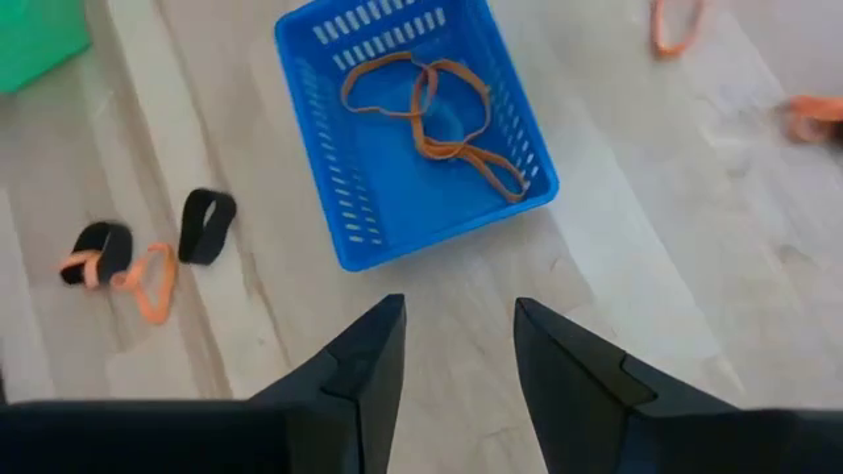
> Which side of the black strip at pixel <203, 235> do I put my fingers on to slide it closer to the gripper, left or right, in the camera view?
left
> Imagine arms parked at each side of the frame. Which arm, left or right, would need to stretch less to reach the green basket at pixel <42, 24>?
left
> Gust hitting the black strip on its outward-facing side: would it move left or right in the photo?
right
